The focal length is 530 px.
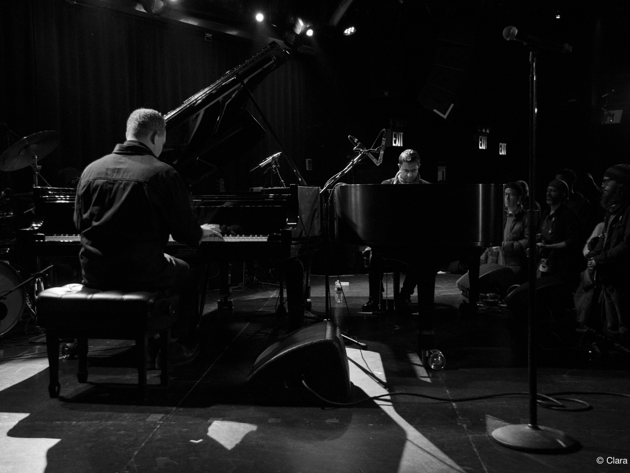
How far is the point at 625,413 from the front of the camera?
2.59 m

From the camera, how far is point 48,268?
14.8ft

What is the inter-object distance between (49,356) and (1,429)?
0.46m

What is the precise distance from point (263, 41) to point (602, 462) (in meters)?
7.83

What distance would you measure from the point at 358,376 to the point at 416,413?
2.29 ft

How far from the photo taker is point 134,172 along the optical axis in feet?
9.01

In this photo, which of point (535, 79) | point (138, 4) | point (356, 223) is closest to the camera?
point (535, 79)

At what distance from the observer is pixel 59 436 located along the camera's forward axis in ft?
7.65

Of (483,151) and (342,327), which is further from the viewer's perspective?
(483,151)

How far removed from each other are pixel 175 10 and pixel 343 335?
5.24m

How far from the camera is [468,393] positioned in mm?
2924

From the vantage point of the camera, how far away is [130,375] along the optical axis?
10.8ft

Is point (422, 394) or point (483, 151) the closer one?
point (422, 394)

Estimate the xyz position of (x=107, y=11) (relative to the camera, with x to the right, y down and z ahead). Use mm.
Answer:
(-2661, -2881, 6726)

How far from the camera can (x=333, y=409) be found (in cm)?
267

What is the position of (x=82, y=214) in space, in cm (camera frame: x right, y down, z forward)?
(-127, -12, 287)

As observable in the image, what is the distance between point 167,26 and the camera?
24.7 feet

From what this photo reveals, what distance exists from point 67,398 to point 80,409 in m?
0.23

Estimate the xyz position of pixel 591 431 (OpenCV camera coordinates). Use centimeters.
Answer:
(124, 87, 236)

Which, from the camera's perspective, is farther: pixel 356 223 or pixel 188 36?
pixel 188 36

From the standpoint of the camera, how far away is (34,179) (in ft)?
14.5

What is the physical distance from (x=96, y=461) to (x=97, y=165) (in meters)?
1.50

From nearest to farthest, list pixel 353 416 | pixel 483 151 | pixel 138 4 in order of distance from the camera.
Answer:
1. pixel 353 416
2. pixel 138 4
3. pixel 483 151
